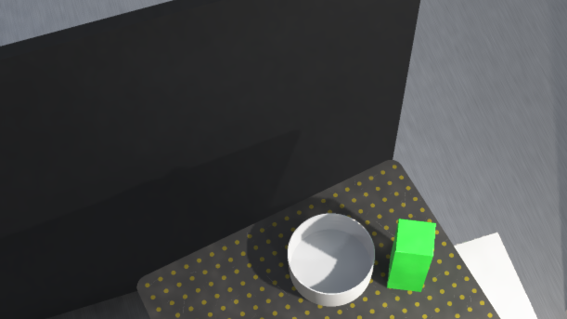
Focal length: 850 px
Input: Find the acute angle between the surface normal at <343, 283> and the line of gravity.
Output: 0°
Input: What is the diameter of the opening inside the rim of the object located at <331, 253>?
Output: 10.8 cm
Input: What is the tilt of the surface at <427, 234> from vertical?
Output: 90°
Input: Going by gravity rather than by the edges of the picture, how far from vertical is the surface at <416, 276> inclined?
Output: 0°
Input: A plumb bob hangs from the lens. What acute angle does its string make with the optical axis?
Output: 29°
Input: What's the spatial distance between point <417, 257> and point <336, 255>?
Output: 15.3 cm
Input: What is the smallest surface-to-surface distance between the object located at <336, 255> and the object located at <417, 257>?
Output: 2.1 cm
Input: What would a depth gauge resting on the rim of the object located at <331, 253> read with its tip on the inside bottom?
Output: 4.6 cm
